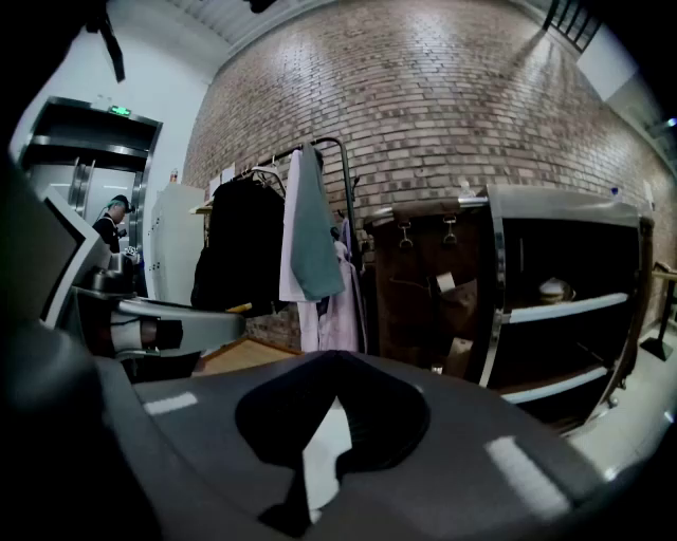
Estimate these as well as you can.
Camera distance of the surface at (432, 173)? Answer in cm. 66.3 cm.
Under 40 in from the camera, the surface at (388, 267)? Yes.
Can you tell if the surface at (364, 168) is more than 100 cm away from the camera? No.
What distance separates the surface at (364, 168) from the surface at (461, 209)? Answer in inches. 25.6 in.
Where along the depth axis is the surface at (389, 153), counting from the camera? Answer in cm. 72.0 cm.
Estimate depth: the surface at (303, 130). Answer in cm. 86.8 cm.
